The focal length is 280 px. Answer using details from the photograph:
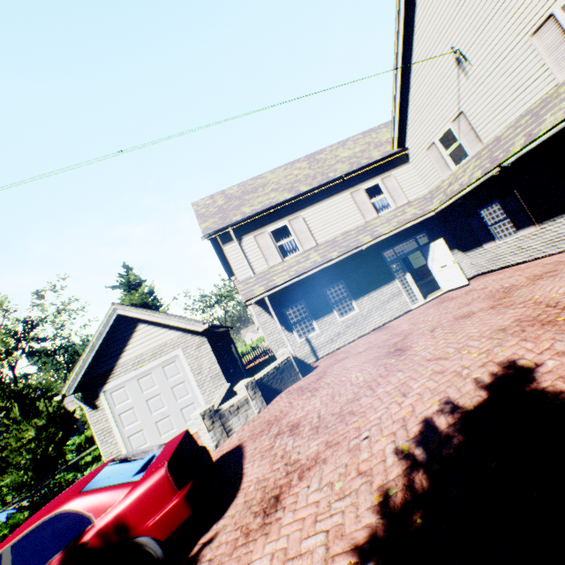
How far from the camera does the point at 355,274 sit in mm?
12820

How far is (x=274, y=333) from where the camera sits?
1209 cm

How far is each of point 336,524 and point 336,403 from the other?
2912mm

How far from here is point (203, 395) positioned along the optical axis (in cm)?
1146

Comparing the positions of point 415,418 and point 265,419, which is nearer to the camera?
point 415,418

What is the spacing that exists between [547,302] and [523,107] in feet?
23.0

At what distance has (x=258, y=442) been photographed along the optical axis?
5.66 meters

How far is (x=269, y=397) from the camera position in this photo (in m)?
8.12

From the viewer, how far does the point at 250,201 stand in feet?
47.1

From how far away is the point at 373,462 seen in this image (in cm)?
333

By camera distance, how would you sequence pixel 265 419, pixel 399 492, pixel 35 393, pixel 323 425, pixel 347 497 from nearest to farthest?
pixel 399 492, pixel 347 497, pixel 323 425, pixel 265 419, pixel 35 393

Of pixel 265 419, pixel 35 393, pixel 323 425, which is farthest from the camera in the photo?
pixel 35 393

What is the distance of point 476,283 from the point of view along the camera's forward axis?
1163 cm

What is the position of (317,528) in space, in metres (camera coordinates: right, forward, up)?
(0.35, 2.86, -2.49)

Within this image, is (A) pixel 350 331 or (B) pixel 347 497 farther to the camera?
(A) pixel 350 331

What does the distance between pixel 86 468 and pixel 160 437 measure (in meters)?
6.21

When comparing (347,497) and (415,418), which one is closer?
(347,497)

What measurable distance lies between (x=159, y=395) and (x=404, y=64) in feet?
55.6

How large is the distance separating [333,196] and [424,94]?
531cm

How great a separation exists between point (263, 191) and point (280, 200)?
272 centimetres

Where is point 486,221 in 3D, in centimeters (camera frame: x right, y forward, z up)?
(836, 1156, 251)

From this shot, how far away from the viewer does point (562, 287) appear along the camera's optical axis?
234 inches

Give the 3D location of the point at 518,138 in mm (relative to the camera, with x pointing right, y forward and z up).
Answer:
(7047, 8430, 4307)
